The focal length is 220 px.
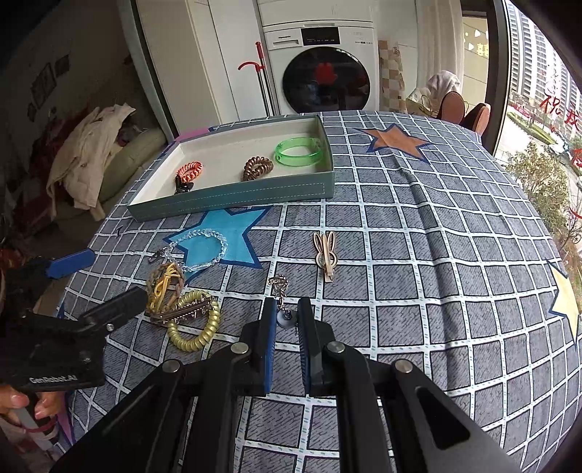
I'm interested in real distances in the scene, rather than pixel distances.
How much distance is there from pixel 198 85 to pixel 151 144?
387 mm

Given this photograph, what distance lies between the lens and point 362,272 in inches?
7.25

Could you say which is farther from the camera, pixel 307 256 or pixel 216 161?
pixel 216 161

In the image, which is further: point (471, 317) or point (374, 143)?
point (374, 143)

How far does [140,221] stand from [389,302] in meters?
0.339

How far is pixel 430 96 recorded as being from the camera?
649 millimetres

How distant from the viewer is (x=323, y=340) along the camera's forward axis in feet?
0.286

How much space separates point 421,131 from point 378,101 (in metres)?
0.969

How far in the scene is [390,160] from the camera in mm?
286

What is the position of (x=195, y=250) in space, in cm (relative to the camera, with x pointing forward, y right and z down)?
(23.2, -9.8, 0.2)

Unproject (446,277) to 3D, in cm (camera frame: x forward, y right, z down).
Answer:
(15.9, 14.3, 2.6)

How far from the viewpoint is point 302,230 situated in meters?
0.223

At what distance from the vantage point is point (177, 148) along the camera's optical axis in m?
0.390

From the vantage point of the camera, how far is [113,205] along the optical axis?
2.951 ft

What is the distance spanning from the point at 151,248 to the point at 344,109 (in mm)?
1272

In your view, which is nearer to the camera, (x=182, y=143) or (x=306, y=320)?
(x=306, y=320)

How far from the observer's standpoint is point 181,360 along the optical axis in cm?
15.5

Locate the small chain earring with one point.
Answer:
(281,291)
